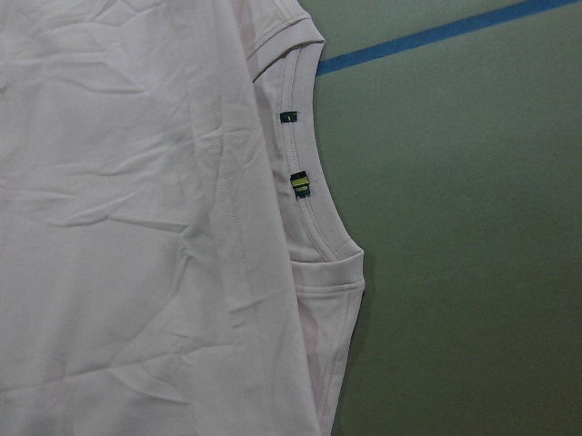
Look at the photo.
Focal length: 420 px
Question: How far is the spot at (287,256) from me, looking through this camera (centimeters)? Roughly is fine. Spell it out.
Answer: Twenty-nine centimetres.

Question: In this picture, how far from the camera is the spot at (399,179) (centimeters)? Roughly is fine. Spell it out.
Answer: Twenty-eight centimetres.

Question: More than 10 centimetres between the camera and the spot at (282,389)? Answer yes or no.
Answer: Yes.

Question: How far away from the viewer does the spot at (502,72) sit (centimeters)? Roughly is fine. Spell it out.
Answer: Twenty-seven centimetres.

